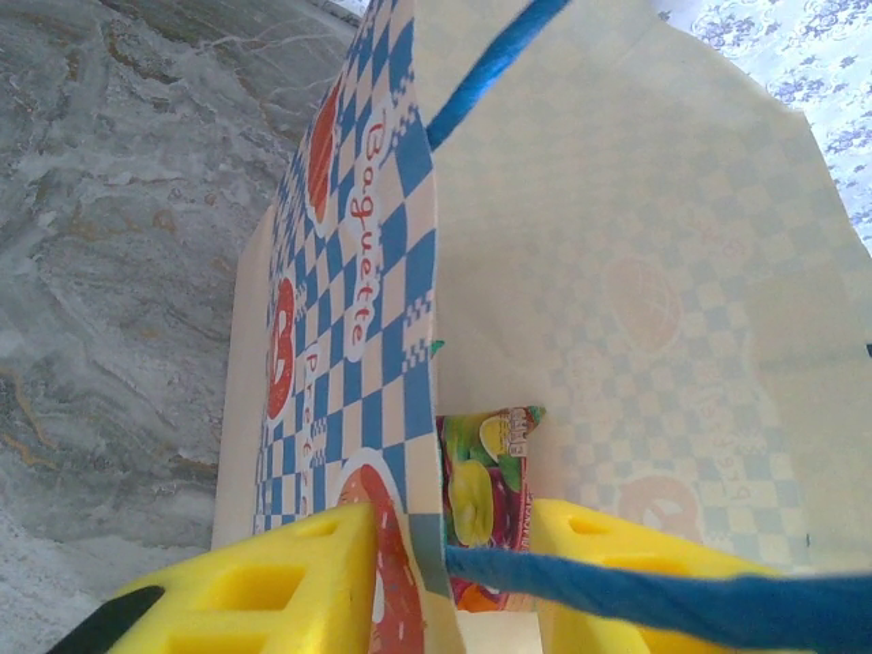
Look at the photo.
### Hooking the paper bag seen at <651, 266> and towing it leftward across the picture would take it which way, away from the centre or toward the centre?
Toward the centre

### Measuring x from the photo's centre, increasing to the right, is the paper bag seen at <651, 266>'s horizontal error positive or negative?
Positive

